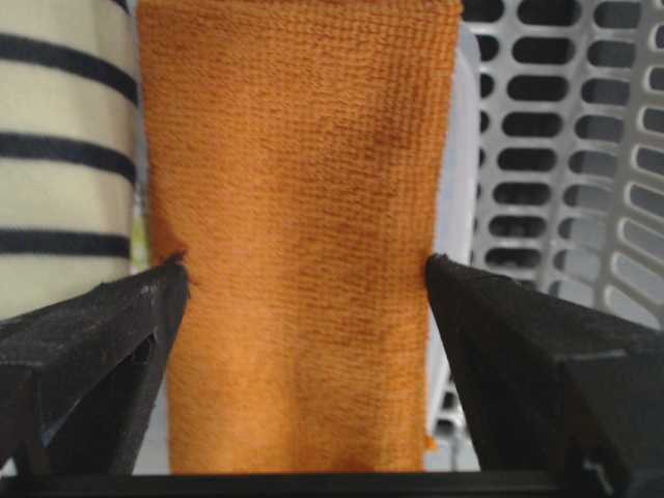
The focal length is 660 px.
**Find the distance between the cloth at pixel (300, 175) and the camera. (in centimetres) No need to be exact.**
14 centimetres.

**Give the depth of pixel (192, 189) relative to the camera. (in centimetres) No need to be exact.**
15 centimetres.

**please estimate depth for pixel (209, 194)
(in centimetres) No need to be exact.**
15 centimetres.

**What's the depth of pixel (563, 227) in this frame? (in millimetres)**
277 millimetres.

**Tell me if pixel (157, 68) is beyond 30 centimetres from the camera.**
No.

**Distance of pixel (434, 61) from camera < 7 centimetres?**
No.

